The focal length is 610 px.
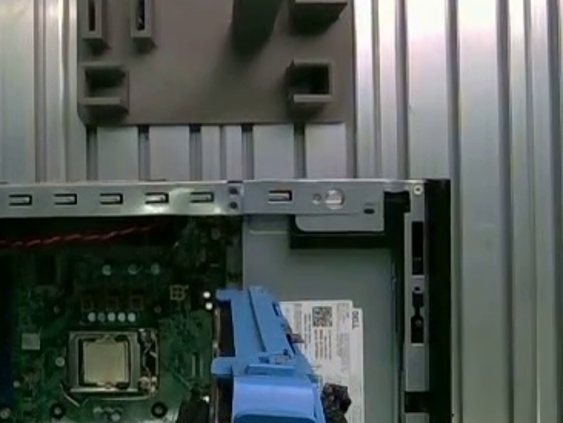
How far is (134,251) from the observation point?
440 mm

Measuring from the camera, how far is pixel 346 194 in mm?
300

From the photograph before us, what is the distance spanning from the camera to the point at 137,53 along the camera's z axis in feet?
1.45

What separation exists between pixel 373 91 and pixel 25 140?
0.27 m

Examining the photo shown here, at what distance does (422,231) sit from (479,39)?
0.24 meters

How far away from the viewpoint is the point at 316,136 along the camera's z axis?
467mm

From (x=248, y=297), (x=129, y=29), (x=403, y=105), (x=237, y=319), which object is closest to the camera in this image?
(x=237, y=319)

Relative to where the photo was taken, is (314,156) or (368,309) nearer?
(368,309)

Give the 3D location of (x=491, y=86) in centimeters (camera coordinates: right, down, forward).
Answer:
(16.1, -9.6, 48.1)

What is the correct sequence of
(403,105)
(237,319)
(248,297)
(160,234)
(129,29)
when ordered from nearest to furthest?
1. (237,319)
2. (248,297)
3. (160,234)
4. (129,29)
5. (403,105)

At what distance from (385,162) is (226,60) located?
0.470ft

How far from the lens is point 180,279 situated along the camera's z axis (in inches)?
17.48

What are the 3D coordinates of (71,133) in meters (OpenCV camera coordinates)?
(-0.160, -0.060, 0.448)

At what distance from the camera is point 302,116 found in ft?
1.51

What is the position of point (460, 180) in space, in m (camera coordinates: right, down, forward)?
(0.137, -0.024, 0.481)

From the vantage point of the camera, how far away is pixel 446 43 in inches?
18.75

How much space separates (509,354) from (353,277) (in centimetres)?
23.6

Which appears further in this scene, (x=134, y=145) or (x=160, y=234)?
(x=134, y=145)

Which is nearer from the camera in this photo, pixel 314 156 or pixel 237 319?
pixel 237 319

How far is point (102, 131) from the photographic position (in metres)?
0.45

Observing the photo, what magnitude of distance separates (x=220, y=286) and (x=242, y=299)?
22.3 cm

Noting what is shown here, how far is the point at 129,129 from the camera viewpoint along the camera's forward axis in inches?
17.79

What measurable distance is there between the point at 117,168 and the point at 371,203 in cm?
22.7
